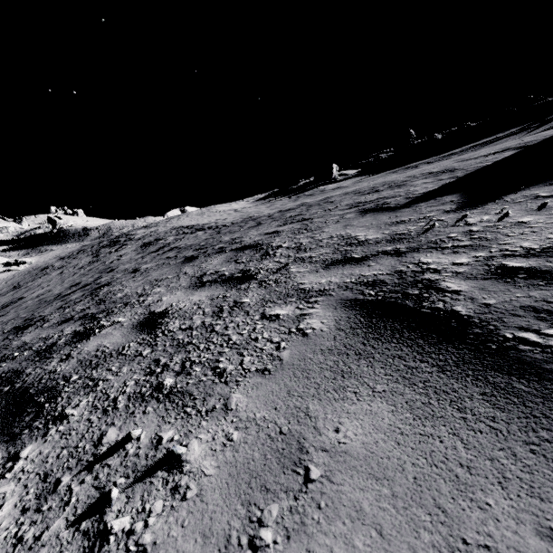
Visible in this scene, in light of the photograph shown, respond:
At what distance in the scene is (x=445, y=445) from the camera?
0.82m

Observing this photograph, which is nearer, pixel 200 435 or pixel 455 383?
pixel 455 383

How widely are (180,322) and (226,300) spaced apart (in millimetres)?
458

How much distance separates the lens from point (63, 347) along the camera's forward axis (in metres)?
2.92

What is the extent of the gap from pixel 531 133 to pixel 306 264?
15654 millimetres

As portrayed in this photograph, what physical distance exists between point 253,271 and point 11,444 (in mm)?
2532

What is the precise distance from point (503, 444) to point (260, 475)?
0.70 m

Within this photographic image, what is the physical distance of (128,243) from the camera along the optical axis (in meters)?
22.7

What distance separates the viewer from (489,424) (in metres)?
0.84

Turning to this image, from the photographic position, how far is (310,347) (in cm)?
154

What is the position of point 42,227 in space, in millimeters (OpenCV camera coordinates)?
(-52102, -10886, 65185)

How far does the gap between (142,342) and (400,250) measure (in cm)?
238

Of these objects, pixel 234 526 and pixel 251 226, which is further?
pixel 251 226

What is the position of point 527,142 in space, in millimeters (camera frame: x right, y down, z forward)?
(7722, -4124, 8833)

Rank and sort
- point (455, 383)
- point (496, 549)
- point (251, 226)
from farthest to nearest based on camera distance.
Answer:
point (251, 226), point (455, 383), point (496, 549)

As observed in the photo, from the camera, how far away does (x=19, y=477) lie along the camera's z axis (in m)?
1.24

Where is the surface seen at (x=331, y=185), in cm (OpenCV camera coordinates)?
(689, -1128, 3604)

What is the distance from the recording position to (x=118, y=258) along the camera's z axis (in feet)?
53.4

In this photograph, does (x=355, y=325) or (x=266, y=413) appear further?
(x=355, y=325)

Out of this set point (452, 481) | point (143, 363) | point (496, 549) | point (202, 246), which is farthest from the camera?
point (202, 246)

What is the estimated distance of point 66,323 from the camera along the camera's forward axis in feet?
13.2

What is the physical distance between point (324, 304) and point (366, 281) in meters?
0.43

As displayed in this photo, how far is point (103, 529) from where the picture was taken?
0.90 m
